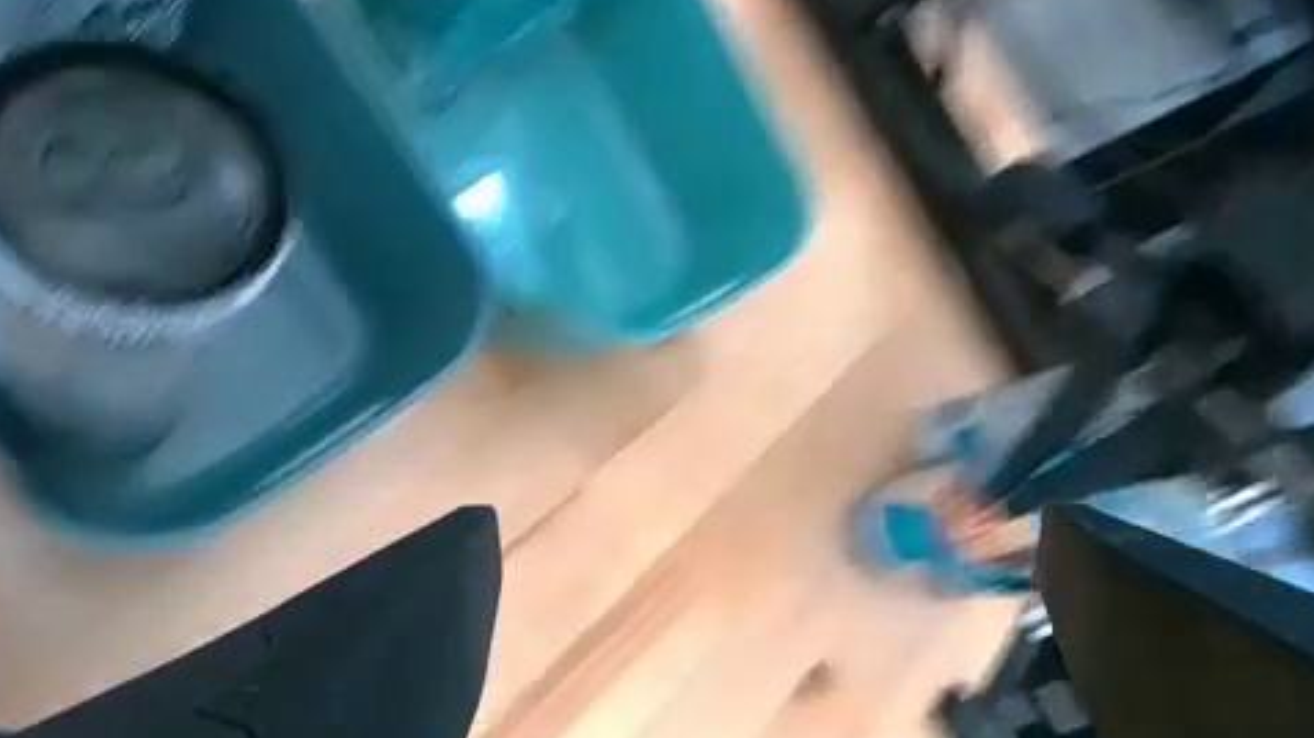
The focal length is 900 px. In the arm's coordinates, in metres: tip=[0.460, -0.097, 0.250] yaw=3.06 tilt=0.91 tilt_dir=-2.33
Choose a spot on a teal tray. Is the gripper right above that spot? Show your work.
Teal tray: at (362, 326)
Going straight down, the gripper lands at: (256, 631)
Gap right in the picture ~ 0.019 m
Gap up in the picture ~ 0.110 m
Picture right, in the arm's axes = (cos(yaw), sin(yaw)) = (cos(3.06), sin(3.06)) = (-0.997, 0.082)
Picture up, in the arm's axes = (-sin(yaw), cos(yaw)) = (-0.082, -0.997)
Move = gap right * picture right + gap up * picture up = 0.019 * (-0.997, 0.082) + 0.110 * (-0.082, -0.997) = (-0.028, -0.108) m
New position = tip + move = (0.460, -0.097) + (-0.028, -0.108) = (0.432, -0.205) m
Length of the move = sqrt((-0.028)**2 + (-0.108)**2) = 0.112 m
Lined up (within 0.02 m)? 0.112 >= 0.02, so no
